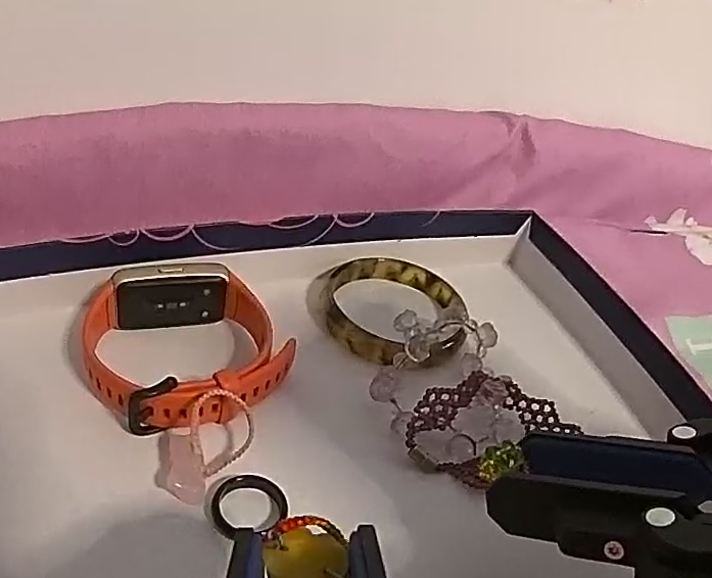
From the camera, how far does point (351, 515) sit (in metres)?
0.184

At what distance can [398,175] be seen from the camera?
1.187 feet

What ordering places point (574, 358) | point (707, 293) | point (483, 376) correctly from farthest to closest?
point (707, 293) → point (574, 358) → point (483, 376)

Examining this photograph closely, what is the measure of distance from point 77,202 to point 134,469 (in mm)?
159

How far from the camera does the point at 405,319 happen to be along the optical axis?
0.805 ft

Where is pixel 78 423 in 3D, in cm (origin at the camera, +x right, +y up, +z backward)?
(-9.1, -4.2, -18.9)

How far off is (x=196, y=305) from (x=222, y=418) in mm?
51

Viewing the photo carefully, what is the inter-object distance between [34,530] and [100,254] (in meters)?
0.111

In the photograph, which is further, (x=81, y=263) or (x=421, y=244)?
(x=421, y=244)

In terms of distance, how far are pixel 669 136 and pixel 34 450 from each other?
51.7cm

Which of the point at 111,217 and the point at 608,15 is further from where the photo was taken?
the point at 608,15

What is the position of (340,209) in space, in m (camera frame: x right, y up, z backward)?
(-0.008, 0.045, -0.352)

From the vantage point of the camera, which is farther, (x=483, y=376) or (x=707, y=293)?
(x=707, y=293)

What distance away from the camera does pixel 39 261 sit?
0.713 feet

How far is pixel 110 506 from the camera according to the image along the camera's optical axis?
0.168m

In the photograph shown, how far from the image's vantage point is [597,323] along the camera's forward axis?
0.909 ft

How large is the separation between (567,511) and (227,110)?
0.844 ft

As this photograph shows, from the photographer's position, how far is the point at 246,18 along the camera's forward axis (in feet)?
0.977

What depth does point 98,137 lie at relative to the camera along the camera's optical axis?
28.2 cm

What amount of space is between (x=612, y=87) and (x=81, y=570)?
1.469 ft

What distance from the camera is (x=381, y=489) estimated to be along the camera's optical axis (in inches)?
7.65

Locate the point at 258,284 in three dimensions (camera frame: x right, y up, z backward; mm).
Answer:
(-40, 2, -261)

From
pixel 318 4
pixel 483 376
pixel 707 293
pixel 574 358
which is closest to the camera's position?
pixel 483 376
